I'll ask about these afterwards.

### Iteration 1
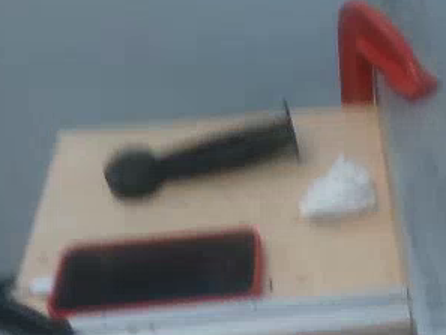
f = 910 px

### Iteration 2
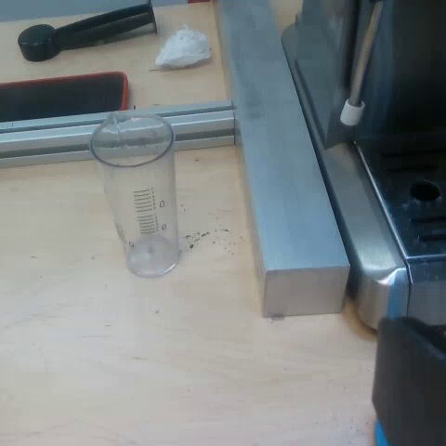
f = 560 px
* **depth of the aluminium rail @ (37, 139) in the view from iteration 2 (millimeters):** 492
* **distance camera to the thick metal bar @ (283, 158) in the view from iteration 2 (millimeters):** 408
